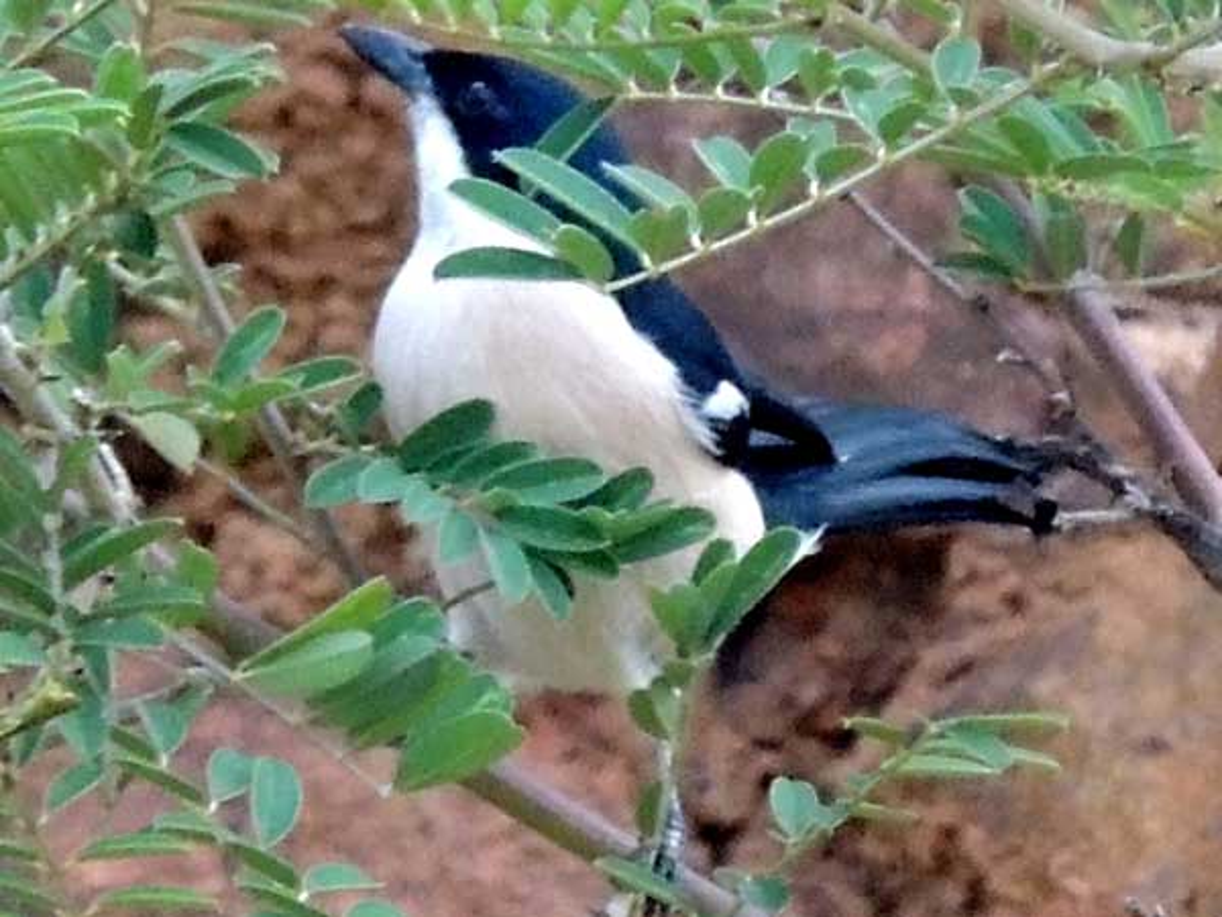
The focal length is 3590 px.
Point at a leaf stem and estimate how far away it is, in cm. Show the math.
Location: (840, 186)
Endpoints: (607, 292), (1060, 68)
Size in the image = sqrt((1060 - 607)**2 + (292 - 68)**2) = 505 px
Real size ~ 9.2 cm
Depth = focal length * real size / size in the image = 3590 * 9.2 / 505 = 65.4 cm
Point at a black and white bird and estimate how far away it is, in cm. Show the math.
Location: (630, 386)
Endpoints: (343, 31), (1045, 526)
Size in the image = sqrt((1045 - 343)**2 + (526 - 31)**2) = 859 px
Real size ~ 20.1 cm
Depth = focal length * real size / size in the image = 3590 * 20.1 / 859 = 84.0 cm
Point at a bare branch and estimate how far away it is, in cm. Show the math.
Location: (267, 412)
Endpoints: (170, 221), (353, 583)
Size in the image = sqrt((353 - 170)**2 + (583 - 221)**2) = 406 px
Real size ~ 8.0 cm
Depth = focal length * real size / size in the image = 3590 * 8.0 / 406 = 70.7 cm
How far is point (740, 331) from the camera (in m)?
0.989
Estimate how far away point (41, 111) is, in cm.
58.2
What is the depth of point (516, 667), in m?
0.871
